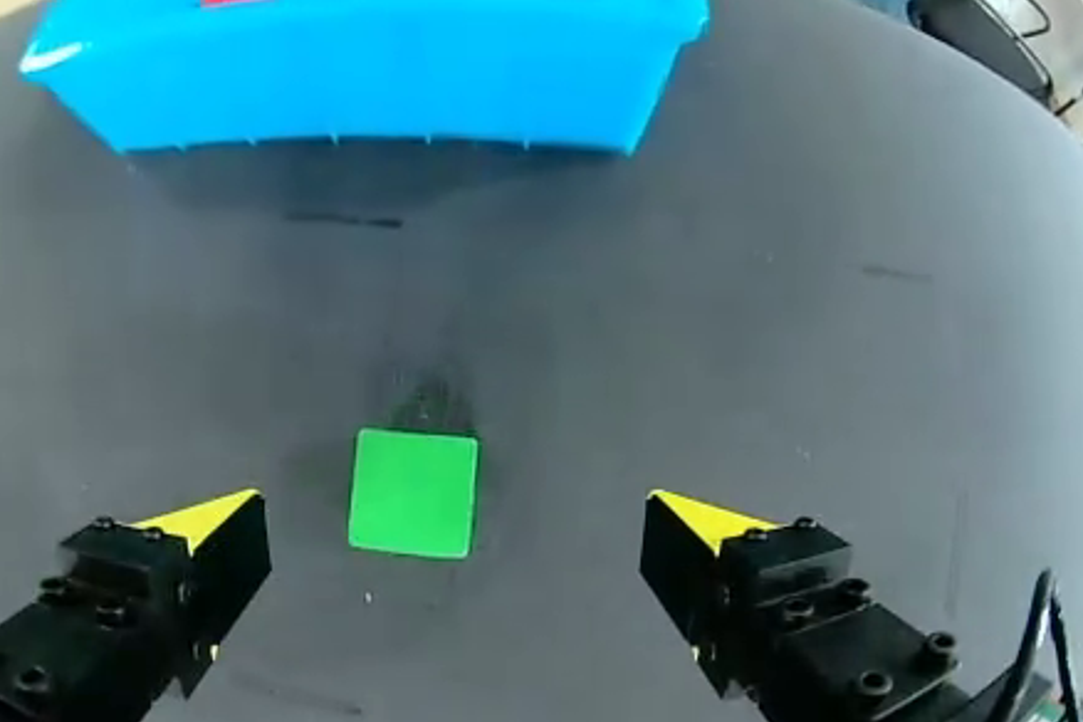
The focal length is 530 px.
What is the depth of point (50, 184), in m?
0.179
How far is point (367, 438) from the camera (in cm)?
12.0
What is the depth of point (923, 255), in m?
0.158
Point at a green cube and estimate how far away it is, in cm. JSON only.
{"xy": [411, 508], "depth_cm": 11.6}
